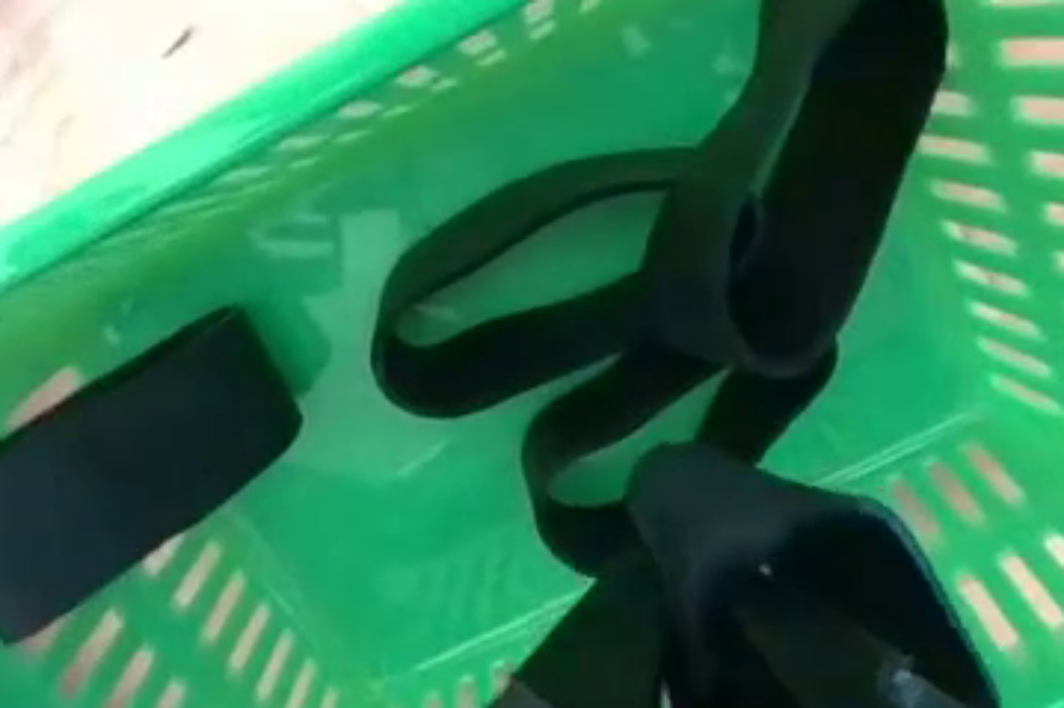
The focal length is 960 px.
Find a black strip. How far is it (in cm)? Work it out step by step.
Position in the image: (149, 445)
Opposite edges: (63, 405), (159, 544)
Apparent size = sqrt((159 - 63)^2 + (544 - 405)^2) = 169 px
Real size: about 2.1 cm
Depth = focal length * real size / apparent size = 960 * 2.1 / 169 = 11.9 cm
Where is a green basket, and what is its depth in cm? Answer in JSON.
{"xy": [1044, 410], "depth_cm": 14.5}
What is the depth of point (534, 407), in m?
0.161
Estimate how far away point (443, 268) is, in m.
0.138
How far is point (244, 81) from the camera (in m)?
0.135
